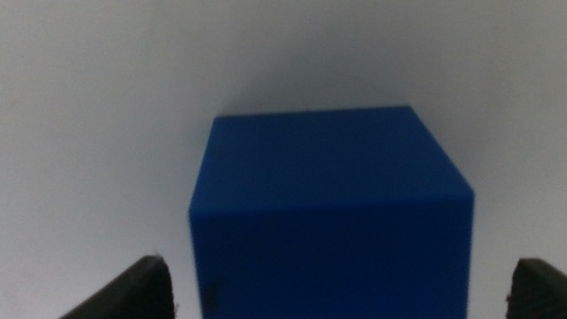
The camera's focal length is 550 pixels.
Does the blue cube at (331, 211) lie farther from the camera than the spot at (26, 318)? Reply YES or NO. NO
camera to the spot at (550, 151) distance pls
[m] 0.148 m
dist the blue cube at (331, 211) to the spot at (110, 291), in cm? 4.2 cm
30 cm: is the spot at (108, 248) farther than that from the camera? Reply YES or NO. NO
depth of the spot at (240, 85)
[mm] 139 mm
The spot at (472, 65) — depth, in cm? 13.8 cm
